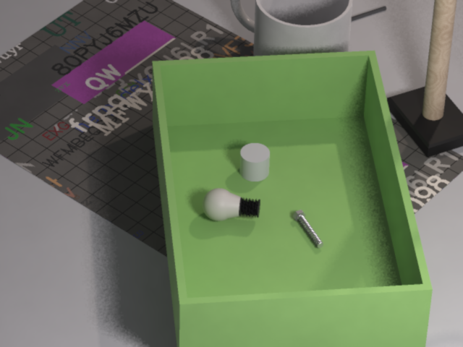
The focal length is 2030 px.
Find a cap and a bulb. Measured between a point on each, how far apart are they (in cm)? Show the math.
Cap: pixel (255, 162), depth ≈ 178.0 cm
Bulb: pixel (228, 205), depth ≈ 174.0 cm
Gap across the image ≈ 4.4 cm
Depth gap = 178.0 − 174.0 = 4.0 cm
Straight-line distance = √(gap across the image² + depth gap²) = √(4.4² + 4.0²) = 5.9 cm
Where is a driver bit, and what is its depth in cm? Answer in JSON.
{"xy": [368, 13], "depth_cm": 197.7}
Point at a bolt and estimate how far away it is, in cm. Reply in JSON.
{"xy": [307, 228], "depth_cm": 174.4}
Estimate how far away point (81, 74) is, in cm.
190.4
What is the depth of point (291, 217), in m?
1.762
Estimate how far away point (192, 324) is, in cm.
160.0
